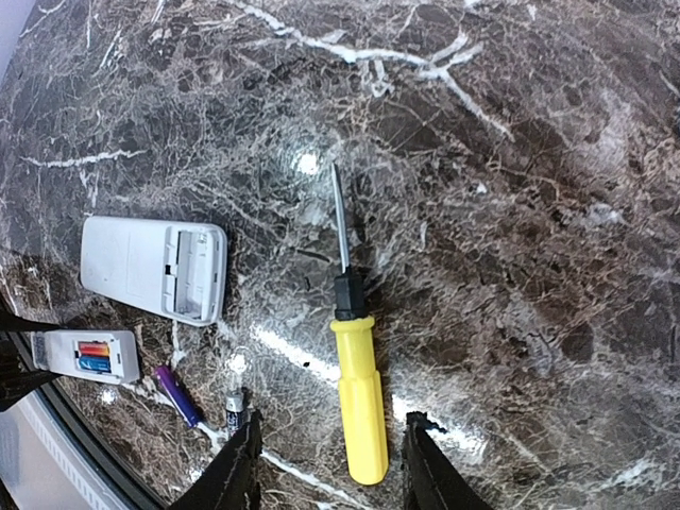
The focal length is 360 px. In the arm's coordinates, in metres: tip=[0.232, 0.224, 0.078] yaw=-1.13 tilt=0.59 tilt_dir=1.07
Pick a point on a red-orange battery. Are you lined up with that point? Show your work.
Red-orange battery: at (88, 347)
Going straight down, the gripper lands at: (383, 379)
Error right in the picture ~ -0.204 m
Error up in the picture ~ -0.009 m (measured parallel to the ground, though from here the point appears above the landing spot)
Picture right, in the arm's axes = (cos(yaw), sin(yaw)) = (cos(-1.13), sin(-1.13)) = (0.427, -0.904)
Picture up, in the arm's axes = (-sin(yaw), cos(yaw)) = (0.904, 0.427)
Move = error right * picture right + error up * picture up = -0.204 * (0.427, -0.904) + (-0.009) * (0.904, 0.427) = (-0.095, 0.181) m
Goal = tip + move = (0.232, 0.224) + (-0.095, 0.181) = (0.137, 0.405) m
Length of the move = sqrt((-0.095)**2 + 0.181**2) = 0.204 m
Lined up (within 0.02 m)? 0.204 >= 0.02, so no
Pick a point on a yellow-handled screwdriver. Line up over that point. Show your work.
Yellow-handled screwdriver: at (359, 390)
Going straight down, the gripper lands at: (383, 379)
Error right in the picture ~ -0.008 m
Error up in the picture ~ -0.004 m
Picture right, in the arm's axes = (cos(yaw), sin(yaw)) = (cos(-1.13), sin(-1.13)) = (0.427, -0.904)
Picture up, in the arm's axes = (-sin(yaw), cos(yaw)) = (0.904, 0.427)
Move = error right * picture right + error up * picture up = -0.008 * (0.427, -0.904) + (-0.004) * (0.904, 0.427) = (-0.007, 0.006) m
Goal = tip + move = (0.232, 0.224) + (-0.007, 0.006) = (0.225, 0.230) m
Length of the move = sqrt((-0.007)**2 + 0.006**2) = 0.009 m
Lined up before the move (within 0.02 m)? 0.009 < 0.02, so yes
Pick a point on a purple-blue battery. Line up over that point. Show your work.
Purple-blue battery: at (177, 397)
Going straight down, the gripper lands at: (383, 379)
Error right in the picture ~ -0.125 m
Error up in the picture ~ -0.031 m
Picture right, in the arm's axes = (cos(yaw), sin(yaw)) = (cos(-1.13), sin(-1.13)) = (0.427, -0.904)
Picture up, in the arm's axes = (-sin(yaw), cos(yaw)) = (0.904, 0.427)
Move = error right * picture right + error up * picture up = -0.125 * (0.427, -0.904) + (-0.031) * (0.904, 0.427) = (-0.081, 0.100) m
Goal = tip + move = (0.232, 0.224) + (-0.081, 0.100) = (0.151, 0.324) m
Length of the move = sqrt((-0.081)**2 + 0.100**2) = 0.129 m
Lined up before the move (within 0.02 m)? 0.129 >= 0.02, so no
